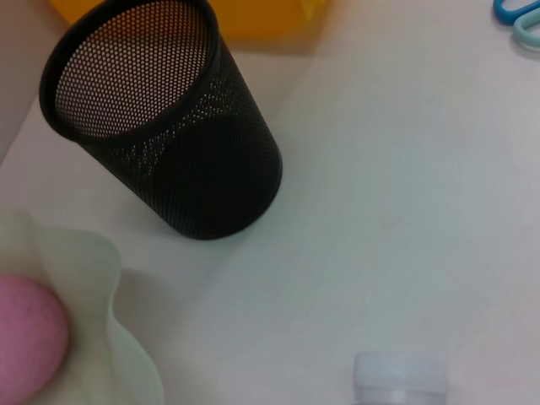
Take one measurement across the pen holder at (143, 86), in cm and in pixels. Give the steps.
Physical span ≈ 12.4 cm
Opposite edges: (77, 22), (278, 187)
Apparent span = sqrt((278 - 77)^2 + (187 - 22)^2) = 260 px
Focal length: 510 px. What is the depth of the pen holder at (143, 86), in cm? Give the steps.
Depth = focal length * physical span / apparent span = 510 * 12.4 / 260 = 24.3 cm
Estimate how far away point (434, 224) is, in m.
0.25
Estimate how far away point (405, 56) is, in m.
0.30
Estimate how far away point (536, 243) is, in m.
0.23
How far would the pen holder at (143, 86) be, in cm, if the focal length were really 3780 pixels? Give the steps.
Depth = focal length * physical span / apparent span = 3780 * 12.4 / 260 = 180.3 cm
